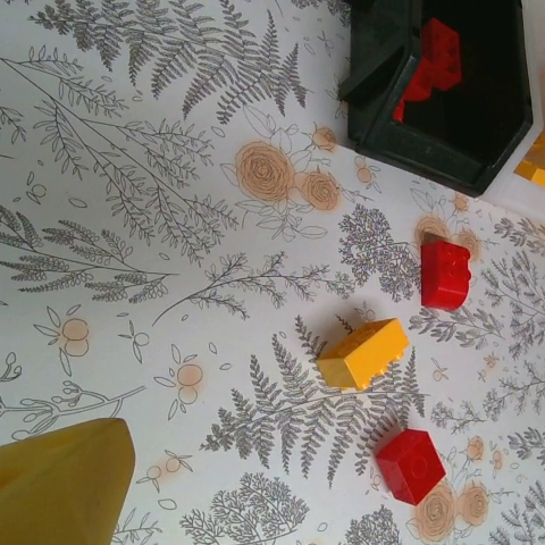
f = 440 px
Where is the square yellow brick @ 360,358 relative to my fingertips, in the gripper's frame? 0.5 in to the right / 3.2 in down / 5.3 in forward
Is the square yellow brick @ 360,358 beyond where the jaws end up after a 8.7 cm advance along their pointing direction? Yes
